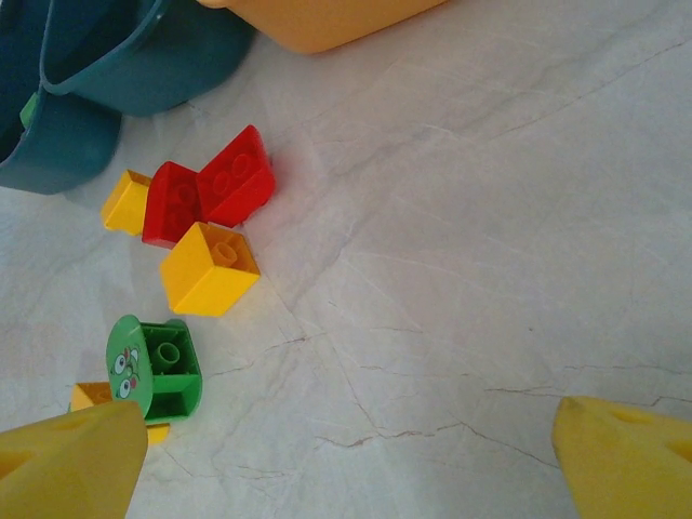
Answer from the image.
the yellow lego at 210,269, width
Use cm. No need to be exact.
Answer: My estimate is 5 cm.
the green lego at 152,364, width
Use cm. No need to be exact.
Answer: My estimate is 5 cm.
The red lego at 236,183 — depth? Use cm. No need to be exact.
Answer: Roughly 22 cm from the viewpoint.
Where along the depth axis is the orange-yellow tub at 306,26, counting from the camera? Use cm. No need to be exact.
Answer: 20 cm from the camera.
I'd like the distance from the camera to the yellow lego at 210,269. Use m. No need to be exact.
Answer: 0.21 m.
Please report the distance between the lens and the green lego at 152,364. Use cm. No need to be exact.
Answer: That's 23 cm.
